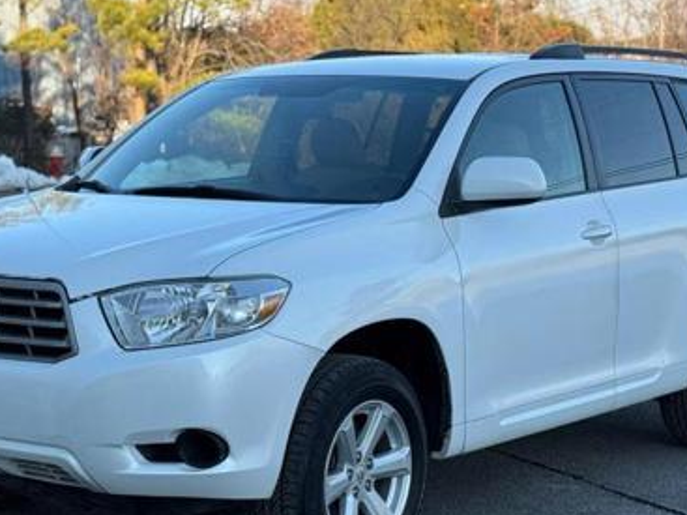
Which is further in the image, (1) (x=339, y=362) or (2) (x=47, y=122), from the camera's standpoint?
(2) (x=47, y=122)

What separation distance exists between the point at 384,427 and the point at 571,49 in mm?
2265

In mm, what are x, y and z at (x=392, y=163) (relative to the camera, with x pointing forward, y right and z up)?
(5468, 183, 352)

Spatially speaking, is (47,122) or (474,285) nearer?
(474,285)

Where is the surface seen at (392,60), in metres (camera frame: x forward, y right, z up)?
(6.27, 0.21, 0.85)

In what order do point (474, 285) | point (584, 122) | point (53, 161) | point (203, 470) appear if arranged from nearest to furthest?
1. point (203, 470)
2. point (474, 285)
3. point (584, 122)
4. point (53, 161)

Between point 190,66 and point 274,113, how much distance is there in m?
33.3

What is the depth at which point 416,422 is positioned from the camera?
5085 millimetres

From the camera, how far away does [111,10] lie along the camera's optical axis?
118 feet

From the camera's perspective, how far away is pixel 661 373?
21.3 ft

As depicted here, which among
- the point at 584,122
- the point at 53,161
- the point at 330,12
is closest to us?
the point at 584,122

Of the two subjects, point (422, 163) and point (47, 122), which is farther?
point (47, 122)

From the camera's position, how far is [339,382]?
185 inches

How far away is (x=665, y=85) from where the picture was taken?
23.1 ft

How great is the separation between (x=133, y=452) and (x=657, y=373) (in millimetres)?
2929

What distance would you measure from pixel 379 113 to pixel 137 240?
144cm

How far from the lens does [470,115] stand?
565cm

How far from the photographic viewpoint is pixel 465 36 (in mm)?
40432

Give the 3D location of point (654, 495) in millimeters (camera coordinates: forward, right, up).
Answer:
(6231, 1334, -1021)

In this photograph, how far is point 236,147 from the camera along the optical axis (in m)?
5.84

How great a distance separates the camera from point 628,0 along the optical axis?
42.1 meters

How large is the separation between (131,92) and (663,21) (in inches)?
580

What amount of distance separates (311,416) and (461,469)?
2.13m
